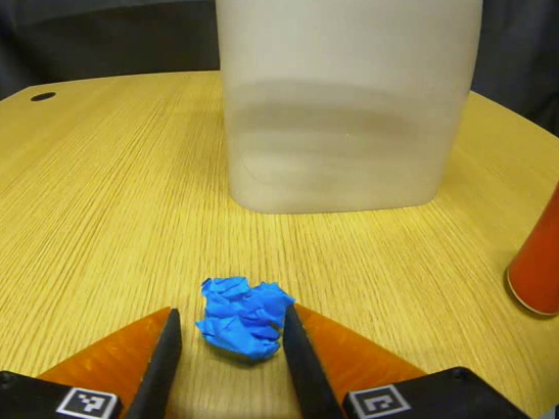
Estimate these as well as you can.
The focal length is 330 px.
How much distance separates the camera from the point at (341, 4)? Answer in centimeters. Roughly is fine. 14
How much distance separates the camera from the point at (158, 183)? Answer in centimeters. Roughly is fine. 25
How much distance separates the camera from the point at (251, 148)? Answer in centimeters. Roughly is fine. 20
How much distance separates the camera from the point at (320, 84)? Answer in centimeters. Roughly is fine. 17
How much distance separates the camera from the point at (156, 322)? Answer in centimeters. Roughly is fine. 12
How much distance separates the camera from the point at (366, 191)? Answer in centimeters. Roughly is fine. 23
